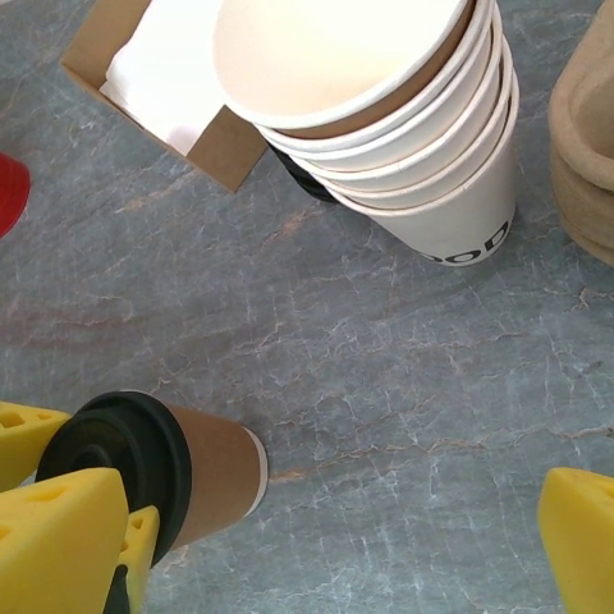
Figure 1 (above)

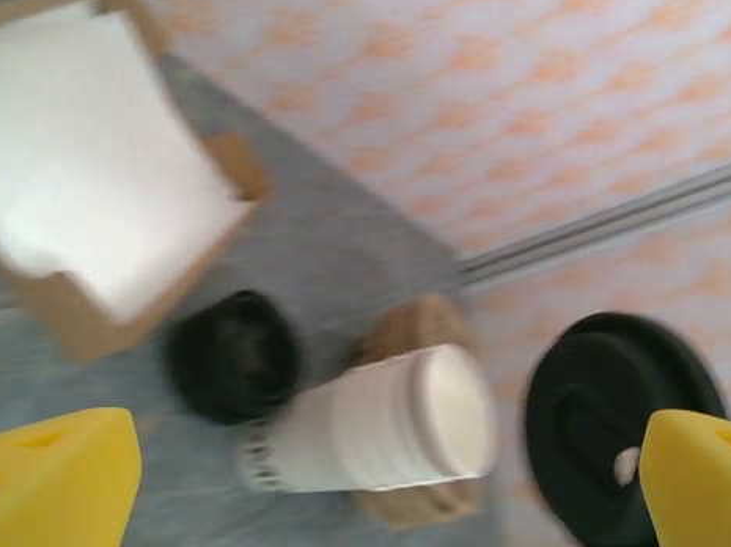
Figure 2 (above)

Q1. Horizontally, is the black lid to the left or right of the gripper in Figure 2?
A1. right

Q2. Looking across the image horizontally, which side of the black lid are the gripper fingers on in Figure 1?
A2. right

